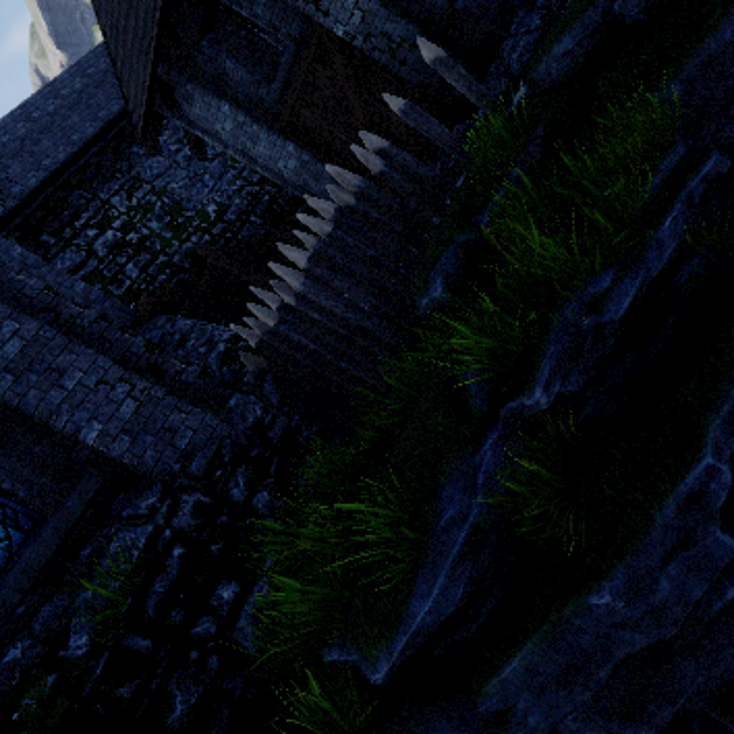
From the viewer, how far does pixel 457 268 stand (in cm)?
692

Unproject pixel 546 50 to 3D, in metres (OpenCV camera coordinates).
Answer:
(2.22, -3.91, 7.61)

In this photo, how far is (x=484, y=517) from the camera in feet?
18.0

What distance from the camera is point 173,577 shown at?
7.65 meters

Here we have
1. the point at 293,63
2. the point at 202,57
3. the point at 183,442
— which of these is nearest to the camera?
the point at 183,442

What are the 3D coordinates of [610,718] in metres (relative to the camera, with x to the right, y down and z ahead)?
(1.98, 2.77, 5.57)

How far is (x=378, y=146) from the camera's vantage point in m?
8.49

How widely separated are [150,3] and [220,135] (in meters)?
2.89

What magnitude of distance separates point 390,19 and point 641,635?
30.8 ft

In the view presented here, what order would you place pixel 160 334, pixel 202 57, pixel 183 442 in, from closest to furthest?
pixel 183 442, pixel 202 57, pixel 160 334

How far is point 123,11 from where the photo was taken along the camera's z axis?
41.5ft

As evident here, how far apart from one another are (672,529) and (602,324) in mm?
1601

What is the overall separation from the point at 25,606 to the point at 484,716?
477 centimetres

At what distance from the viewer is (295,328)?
8.98 m

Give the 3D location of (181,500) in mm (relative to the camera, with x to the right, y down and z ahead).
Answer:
(-2108, 1485, 8181)

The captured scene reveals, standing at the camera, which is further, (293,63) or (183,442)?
(293,63)

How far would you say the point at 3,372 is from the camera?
8.14 meters

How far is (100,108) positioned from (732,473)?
25.7m

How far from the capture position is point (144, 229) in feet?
78.1

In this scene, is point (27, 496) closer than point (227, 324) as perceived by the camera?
Yes

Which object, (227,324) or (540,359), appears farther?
(227,324)

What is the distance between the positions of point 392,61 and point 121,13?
5920mm

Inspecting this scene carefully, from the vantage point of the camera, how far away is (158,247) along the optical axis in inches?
934
